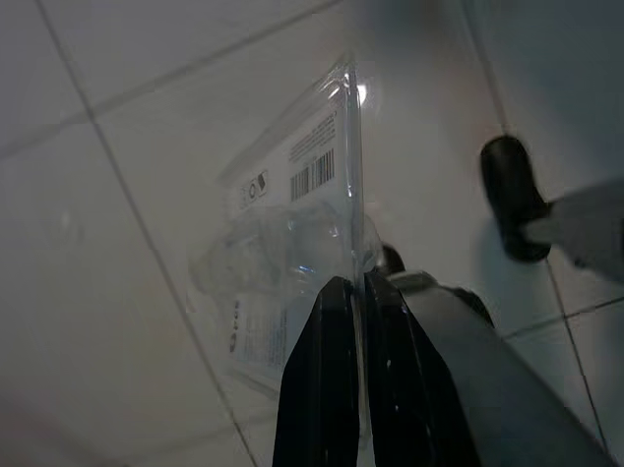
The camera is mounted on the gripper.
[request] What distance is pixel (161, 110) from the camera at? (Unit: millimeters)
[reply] 615 millimeters
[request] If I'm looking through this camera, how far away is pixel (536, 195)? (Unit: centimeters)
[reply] 56.8 centimeters
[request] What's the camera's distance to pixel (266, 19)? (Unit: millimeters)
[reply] 586 millimeters
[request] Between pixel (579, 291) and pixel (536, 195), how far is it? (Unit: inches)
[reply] 7.8 inches
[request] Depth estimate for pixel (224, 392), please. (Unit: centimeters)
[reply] 68.6 centimeters
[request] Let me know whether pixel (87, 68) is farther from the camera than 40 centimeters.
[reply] yep
